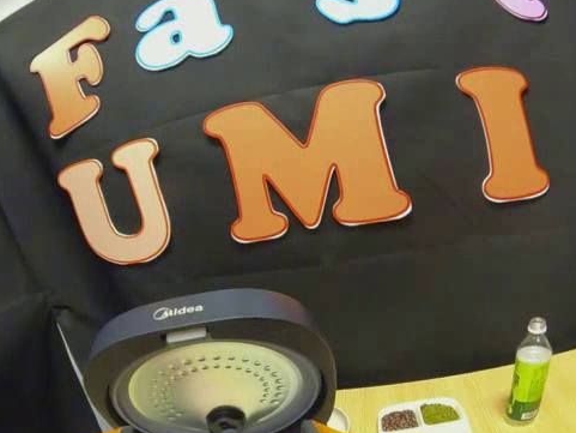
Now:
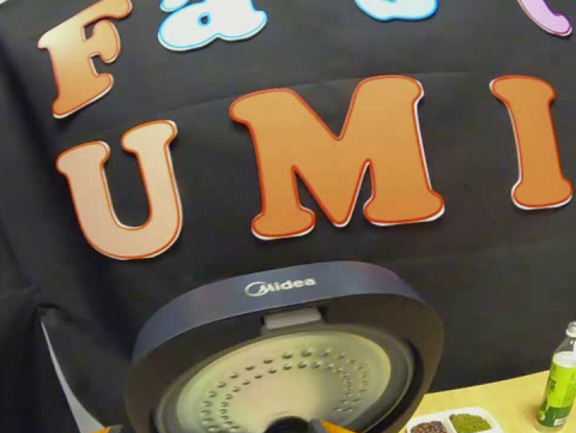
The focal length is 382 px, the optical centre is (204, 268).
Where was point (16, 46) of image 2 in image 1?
[10, 69]
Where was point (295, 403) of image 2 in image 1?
[224, 395]
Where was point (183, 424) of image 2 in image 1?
[137, 409]
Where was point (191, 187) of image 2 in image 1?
[175, 198]
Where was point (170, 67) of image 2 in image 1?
[149, 86]
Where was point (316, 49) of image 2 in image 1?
[281, 59]
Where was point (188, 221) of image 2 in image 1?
[176, 228]
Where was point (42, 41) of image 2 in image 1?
[33, 65]
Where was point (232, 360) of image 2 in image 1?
[156, 363]
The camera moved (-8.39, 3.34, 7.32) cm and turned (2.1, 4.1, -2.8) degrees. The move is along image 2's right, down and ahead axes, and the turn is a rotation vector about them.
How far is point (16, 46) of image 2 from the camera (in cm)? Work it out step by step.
Same point in image 1: (10, 69)
Lens distortion: too large to triangulate
Depth by eye ≈ 79.6 cm
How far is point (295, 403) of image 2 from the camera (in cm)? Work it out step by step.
Same point in image 1: (224, 395)
Lens distortion: too large to triangulate
Depth by eye ≈ 27.8 cm
